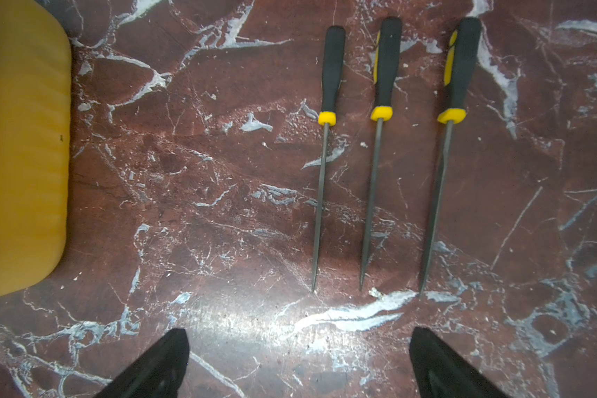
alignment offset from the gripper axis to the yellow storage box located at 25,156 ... 19.7 centimetres to the left / 4.3 centimetres up
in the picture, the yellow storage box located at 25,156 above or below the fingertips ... above
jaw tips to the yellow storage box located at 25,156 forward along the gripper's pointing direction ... 10.1 centimetres
